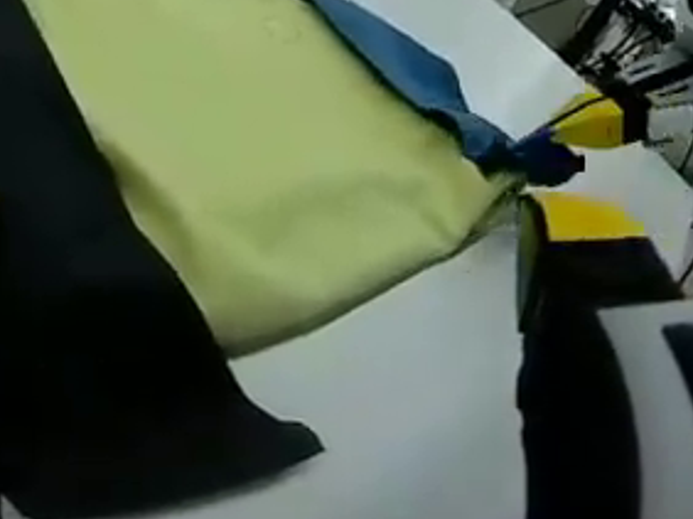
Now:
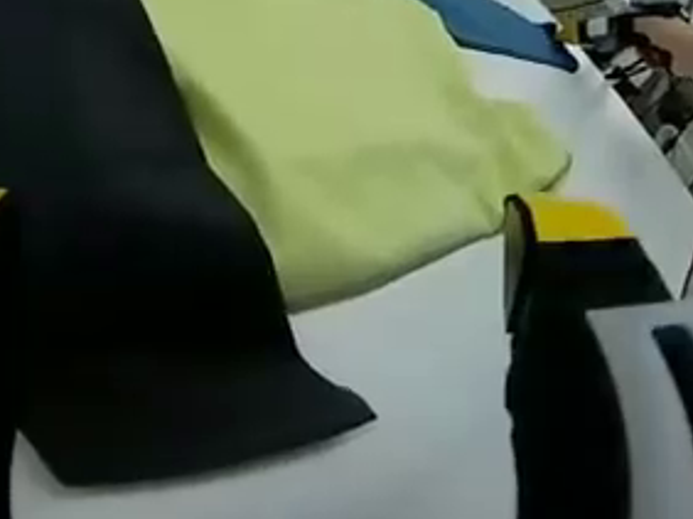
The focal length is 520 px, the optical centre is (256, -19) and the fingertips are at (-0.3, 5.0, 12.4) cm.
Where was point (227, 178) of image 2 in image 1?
[152, 236]
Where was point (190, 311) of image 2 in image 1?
[126, 361]
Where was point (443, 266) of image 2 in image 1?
[393, 296]
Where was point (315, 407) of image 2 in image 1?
[263, 442]
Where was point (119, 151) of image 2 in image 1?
[47, 219]
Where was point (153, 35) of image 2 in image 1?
[73, 105]
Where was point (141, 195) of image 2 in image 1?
[69, 260]
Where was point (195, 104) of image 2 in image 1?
[117, 167]
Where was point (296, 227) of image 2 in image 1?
[224, 277]
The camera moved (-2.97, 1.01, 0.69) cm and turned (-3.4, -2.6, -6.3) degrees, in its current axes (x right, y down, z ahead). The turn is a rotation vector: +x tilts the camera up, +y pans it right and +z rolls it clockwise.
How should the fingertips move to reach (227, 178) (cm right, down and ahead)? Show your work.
Same point in image 1: (152, 236)
Lens distortion: too large to triangulate
Estimated depth ~ 17.2 cm
Right of the camera ~ -1.0 cm
Down from the camera ~ 6.9 cm
Offset = (right, down, depth) - fingertips = (-1.0, 6.9, 17.2) - (-0.3, 5.0, 12.4) = (-0.7, 1.9, 4.8) cm
Between the fingers? no
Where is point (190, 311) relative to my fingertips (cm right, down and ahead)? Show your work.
Same point in image 1: (126, 361)
Lens distortion: too large to triangulate
Estimated depth ~ 13.1 cm
Right of the camera ~ -2.0 cm
Down from the camera ~ 9.8 cm
Offset = (right, down, depth) - fingertips = (-2.0, 9.8, 13.1) - (-0.3, 5.0, 12.4) = (-1.7, 4.8, 0.7) cm
Between the fingers? no
